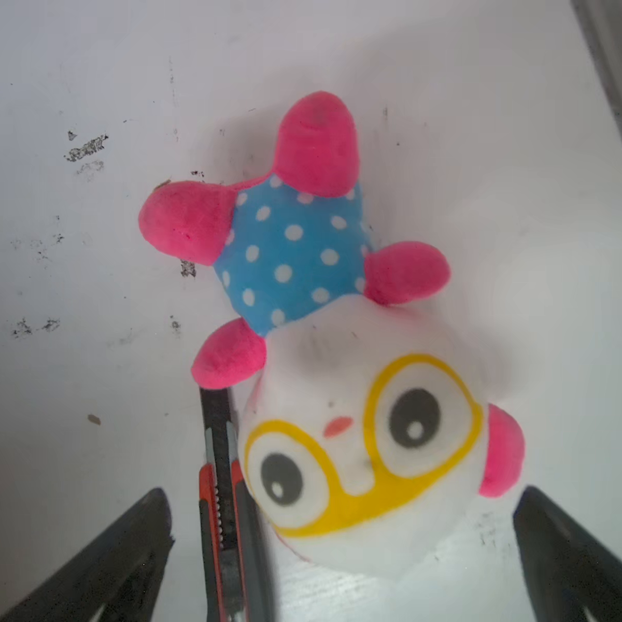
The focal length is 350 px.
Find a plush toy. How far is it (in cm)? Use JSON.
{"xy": [375, 439], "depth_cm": 11.9}
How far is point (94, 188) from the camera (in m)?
0.24
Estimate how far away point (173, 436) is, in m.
0.22
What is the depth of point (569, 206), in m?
0.22
